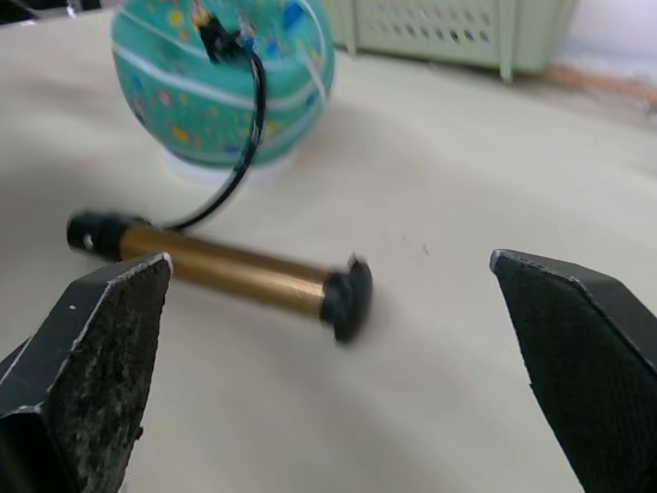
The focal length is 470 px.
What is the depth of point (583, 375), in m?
0.07
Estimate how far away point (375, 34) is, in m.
0.59
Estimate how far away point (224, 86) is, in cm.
32.2
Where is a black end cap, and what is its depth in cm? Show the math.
Location: (347, 288)
Edges: (339, 343), (353, 258)
Size in the image = √((353 − 339)² + (343 − 258)²) = 86 px
Physical size ≈ 4.8 cm
Depth = focal length × physical size / size in the image = 470 × 4.8 / 86 = 26.2 cm
